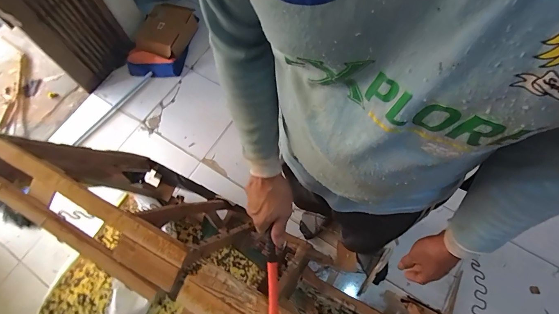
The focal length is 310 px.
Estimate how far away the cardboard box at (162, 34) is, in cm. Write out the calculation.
Edges: (142, 22), (192, 37)
Physical span ≈ 29.5 cm
Span in the image = √((192 − 142)² + (37 − 22)²) = 52 px
Depth = focal length × physical span / span in the image = 310 × 29.5 / 52 = 175.9 cm
